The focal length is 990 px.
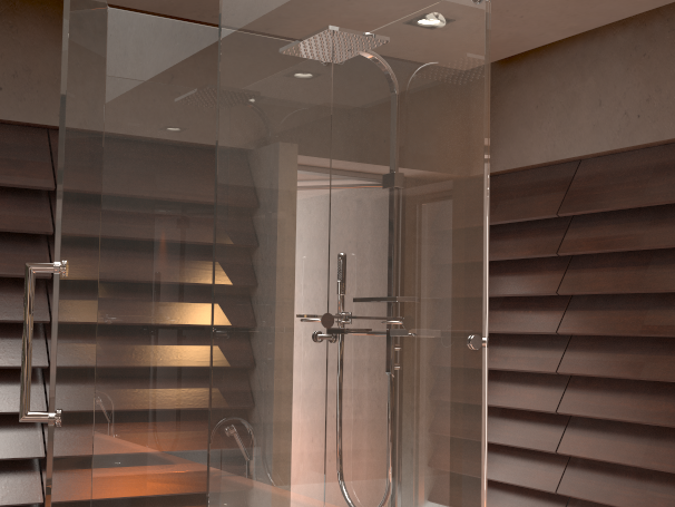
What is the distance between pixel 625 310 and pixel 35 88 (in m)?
2.80

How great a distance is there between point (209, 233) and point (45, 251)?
3.63 feet

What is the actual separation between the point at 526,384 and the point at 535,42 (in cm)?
169

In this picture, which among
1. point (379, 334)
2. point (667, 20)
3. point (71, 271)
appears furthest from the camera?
point (667, 20)

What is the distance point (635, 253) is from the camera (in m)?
4.55

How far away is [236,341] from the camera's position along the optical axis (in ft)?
8.19

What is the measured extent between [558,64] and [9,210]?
2.75m

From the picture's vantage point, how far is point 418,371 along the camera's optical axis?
2799 millimetres

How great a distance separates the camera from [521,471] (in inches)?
196

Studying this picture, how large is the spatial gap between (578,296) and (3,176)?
2.72 meters

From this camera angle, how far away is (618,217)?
463 centimetres

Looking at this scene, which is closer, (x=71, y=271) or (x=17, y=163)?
(x=71, y=271)

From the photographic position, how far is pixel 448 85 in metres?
2.92

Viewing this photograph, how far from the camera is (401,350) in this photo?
9.09 feet

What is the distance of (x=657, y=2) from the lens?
4127 mm

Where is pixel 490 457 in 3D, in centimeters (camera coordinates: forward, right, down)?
(521, 80, 107)

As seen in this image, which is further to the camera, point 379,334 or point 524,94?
point 524,94

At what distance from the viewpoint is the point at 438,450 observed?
9.26 ft

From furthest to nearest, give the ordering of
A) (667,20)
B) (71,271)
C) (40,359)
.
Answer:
(667,20)
(40,359)
(71,271)

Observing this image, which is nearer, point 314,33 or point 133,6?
point 314,33

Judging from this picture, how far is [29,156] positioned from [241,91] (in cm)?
198

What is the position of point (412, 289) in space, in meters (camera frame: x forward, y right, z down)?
(2.80, 0.21, 0.10)

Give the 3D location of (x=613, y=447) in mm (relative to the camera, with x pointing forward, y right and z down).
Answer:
(4503, 1237, 872)
